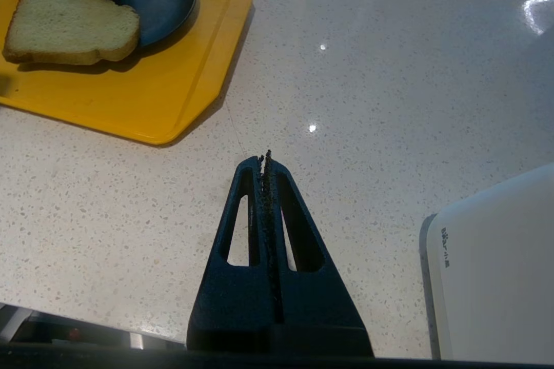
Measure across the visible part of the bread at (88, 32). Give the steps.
True size ≈ 13.0 cm
Opposite edges: (7, 32), (138, 32)
Size in pixels = 138 − 7 = 131 px
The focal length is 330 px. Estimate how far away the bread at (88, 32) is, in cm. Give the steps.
Depth = focal length × true size ÷ size in pixels = 330 × 13.0 ÷ 131 = 32.7 cm
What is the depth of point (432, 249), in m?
0.292
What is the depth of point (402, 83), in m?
0.382
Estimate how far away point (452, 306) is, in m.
0.264
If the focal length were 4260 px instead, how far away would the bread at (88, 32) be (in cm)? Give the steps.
Depth = focal length × true size ÷ size in pixels = 4260 × 13.0 ÷ 131 = 422.7 cm
